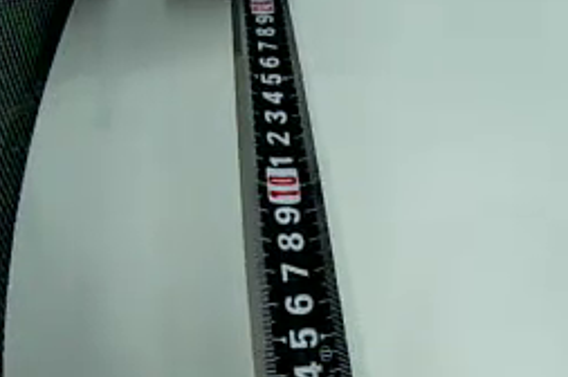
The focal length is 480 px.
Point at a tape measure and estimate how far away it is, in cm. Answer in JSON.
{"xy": [304, 355], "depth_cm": 12.0}
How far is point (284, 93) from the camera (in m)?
0.163
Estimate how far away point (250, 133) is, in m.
0.157
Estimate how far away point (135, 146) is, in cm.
17.1
